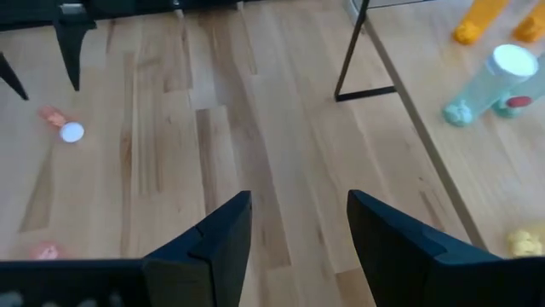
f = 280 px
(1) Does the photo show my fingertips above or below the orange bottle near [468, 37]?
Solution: Below.
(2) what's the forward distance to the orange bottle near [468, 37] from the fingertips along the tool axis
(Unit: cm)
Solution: 18.1cm.
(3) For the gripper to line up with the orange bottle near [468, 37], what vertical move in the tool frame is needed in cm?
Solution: 6.8cm up.
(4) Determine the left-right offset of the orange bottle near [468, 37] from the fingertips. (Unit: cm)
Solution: 16.7cm to the right.
